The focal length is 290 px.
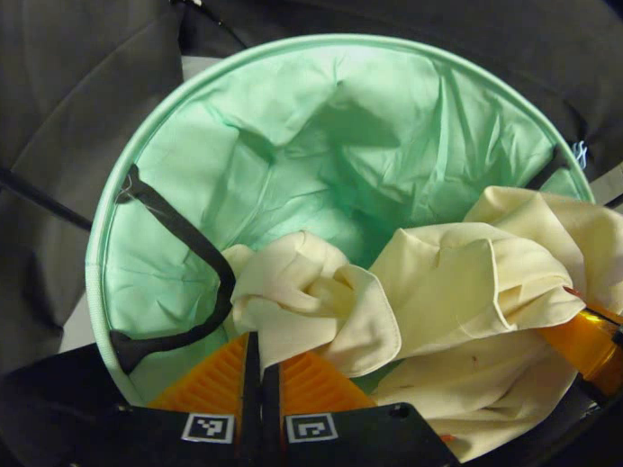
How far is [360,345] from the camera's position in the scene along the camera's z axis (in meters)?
0.130

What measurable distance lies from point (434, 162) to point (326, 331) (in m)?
0.243

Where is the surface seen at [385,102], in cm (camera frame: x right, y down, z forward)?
(7.5, -13.6, 23.8)

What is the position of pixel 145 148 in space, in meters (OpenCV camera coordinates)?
(-0.104, -0.060, 0.153)

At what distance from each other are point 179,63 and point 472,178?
74.0 cm

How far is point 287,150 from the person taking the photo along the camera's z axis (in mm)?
282

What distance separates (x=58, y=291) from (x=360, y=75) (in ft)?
2.349

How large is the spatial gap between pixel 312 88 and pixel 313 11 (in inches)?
23.59

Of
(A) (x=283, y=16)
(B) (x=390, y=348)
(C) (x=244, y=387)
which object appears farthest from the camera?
(A) (x=283, y=16)

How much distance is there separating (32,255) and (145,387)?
0.542 meters

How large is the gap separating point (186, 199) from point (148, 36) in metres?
0.617

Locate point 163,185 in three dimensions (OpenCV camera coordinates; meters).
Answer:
(-0.097, -0.035, 0.169)

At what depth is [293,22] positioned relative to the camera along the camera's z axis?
57.3 cm

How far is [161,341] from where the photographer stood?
13.4 cm

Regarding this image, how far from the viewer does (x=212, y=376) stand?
3.82 inches

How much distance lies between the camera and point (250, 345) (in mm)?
120

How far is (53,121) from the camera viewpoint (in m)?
0.344

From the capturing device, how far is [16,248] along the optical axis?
1.099 ft

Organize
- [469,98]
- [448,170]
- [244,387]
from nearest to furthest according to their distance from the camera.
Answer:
[244,387], [469,98], [448,170]

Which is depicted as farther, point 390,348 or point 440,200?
point 440,200

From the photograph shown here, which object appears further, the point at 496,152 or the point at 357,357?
the point at 496,152

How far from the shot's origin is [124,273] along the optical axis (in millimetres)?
138

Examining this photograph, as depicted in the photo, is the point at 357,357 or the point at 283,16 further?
the point at 283,16
